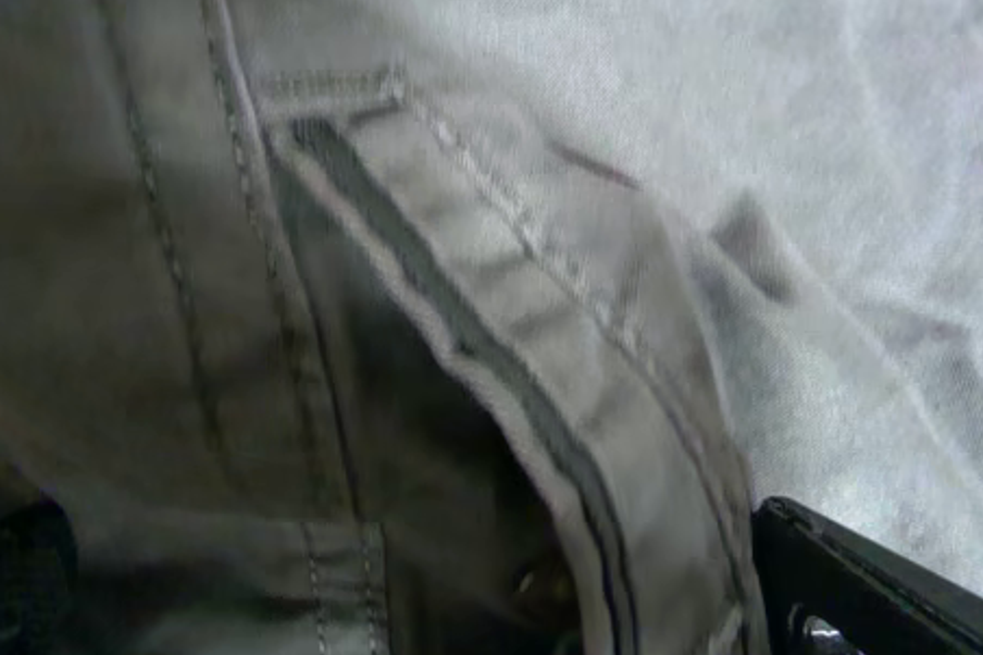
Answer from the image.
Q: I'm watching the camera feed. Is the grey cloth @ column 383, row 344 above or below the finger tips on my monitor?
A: above
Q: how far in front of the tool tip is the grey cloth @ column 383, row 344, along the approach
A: roughly 2.7 cm
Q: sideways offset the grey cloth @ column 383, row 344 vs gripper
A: 0.3 cm to the left
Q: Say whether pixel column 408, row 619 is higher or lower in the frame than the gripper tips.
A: lower
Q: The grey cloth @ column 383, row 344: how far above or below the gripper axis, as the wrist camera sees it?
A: 1.4 cm up
